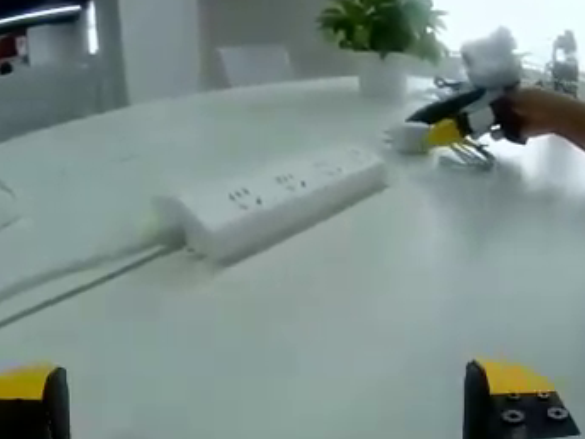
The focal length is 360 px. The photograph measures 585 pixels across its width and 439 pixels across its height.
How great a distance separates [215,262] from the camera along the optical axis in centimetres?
21.4

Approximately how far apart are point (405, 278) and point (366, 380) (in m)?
0.078

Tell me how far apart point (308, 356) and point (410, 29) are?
0.834 m

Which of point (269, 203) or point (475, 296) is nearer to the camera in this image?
point (475, 296)

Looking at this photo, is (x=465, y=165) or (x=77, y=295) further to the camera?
(x=465, y=165)

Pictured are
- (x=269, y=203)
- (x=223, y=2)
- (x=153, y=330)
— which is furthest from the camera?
(x=223, y=2)

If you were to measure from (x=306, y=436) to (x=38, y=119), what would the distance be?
1.322 meters

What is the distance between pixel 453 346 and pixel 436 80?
1.104m

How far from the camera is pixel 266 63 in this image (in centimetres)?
121.4

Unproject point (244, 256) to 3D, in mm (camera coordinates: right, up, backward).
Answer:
(-30, -23, -223)

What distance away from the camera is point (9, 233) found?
0.218m

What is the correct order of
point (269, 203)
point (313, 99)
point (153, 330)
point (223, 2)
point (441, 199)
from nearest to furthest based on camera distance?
point (153, 330), point (269, 203), point (441, 199), point (313, 99), point (223, 2)

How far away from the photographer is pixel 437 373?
0.455 feet

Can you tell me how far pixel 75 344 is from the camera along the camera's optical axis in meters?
0.139

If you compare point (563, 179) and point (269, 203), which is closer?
point (269, 203)

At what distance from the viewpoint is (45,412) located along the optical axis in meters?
0.065

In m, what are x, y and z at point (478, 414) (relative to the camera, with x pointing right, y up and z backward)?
(0.053, -0.054, -0.079)

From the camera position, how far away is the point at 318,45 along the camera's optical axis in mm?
2147

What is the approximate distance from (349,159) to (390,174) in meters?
0.070

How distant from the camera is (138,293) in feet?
0.590

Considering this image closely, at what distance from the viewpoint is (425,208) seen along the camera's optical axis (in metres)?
0.285

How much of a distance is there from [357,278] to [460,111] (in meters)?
0.309

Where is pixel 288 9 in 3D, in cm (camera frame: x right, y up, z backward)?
(0.1, 143.0, -216.7)
